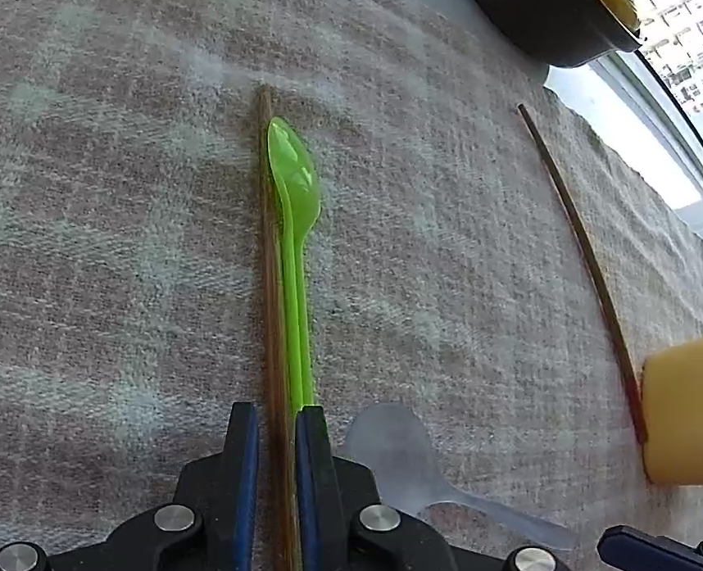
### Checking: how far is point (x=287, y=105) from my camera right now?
0.169 meters from the camera.

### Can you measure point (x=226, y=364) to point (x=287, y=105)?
Straight line: 0.093 meters.

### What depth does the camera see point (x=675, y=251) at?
Roughly 0.420 meters from the viewpoint.

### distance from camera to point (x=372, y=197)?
0.182 meters or so.

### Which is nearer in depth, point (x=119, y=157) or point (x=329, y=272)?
point (x=119, y=157)

